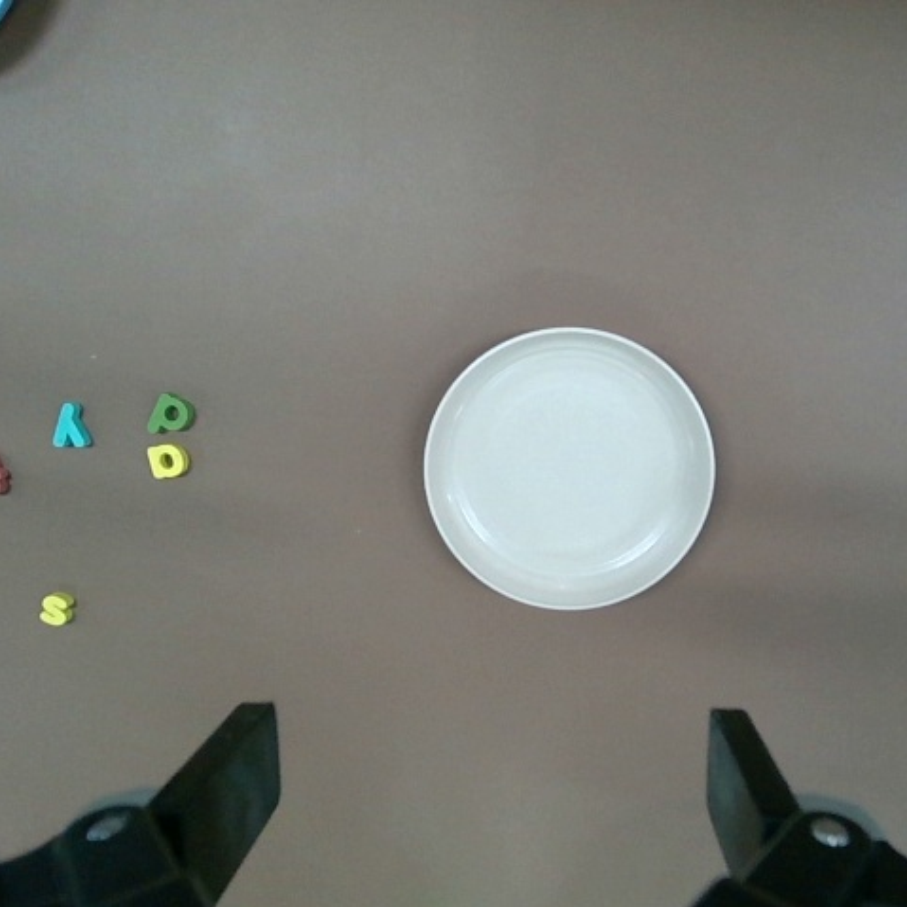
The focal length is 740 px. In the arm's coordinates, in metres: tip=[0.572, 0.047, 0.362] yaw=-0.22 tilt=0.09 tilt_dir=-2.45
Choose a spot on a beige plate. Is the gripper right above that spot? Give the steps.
Beige plate: pixel (567, 468)
Spot straight below the gripper: (555, 447)
Offset right in the picture ≈ 0.007 m
Offset up in the picture ≈ -0.015 m
Picture right, in the arm's axes = (cos(yaw), sin(yaw)) = (cos(-0.22), sin(-0.22)) = (0.976, -0.218)
Picture up, in the arm's axes = (-sin(yaw), cos(yaw)) = (0.218, 0.976)
Move = offset right * picture right + offset up * picture up = 0.007 * (0.976, -0.218) + (-0.015) * (0.218, 0.976) = (0.004, -0.016) m
Goal = tip + move = (0.572, 0.047) + (0.004, -0.016) = (0.576, 0.031) m
Length of the move = sqrt(0.004^2 + (-0.016)^2) = 0.016 m
Lined up (within 0.02 m)? 0.016 < 0.02, so yes
